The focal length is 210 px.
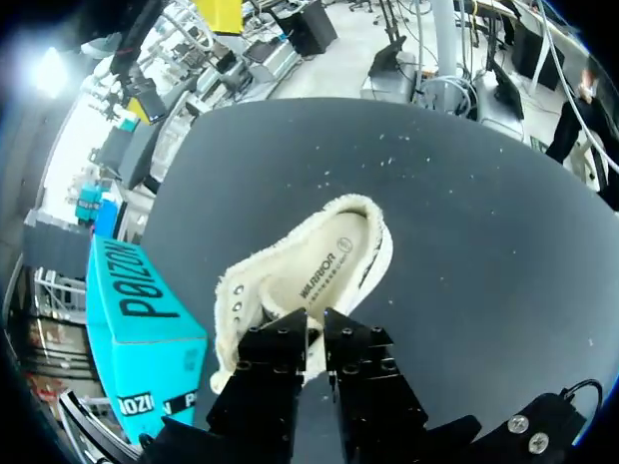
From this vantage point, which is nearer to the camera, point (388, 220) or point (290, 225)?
point (388, 220)

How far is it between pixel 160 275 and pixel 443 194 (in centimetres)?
51.0

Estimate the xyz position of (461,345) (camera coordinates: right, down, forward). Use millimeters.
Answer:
(145, 109, 141)

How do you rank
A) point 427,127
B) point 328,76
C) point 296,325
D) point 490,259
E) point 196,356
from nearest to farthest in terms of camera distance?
point 296,325 → point 490,259 → point 427,127 → point 196,356 → point 328,76

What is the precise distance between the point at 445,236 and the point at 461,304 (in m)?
0.069

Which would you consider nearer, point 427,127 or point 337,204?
point 337,204

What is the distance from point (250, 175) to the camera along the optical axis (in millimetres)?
305

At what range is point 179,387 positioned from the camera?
0.217 m

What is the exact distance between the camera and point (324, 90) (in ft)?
4.387

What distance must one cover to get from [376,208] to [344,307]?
0.082m

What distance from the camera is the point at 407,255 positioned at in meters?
0.187

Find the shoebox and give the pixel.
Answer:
(140, 309)

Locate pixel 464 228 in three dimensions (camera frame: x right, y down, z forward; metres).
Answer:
(0.152, -0.005, 0.167)

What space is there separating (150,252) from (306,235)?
1.499 feet

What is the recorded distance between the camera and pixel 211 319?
272mm

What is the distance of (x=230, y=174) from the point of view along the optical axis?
1.079 feet

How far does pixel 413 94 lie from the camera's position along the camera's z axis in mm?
755

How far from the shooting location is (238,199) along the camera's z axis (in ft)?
0.995
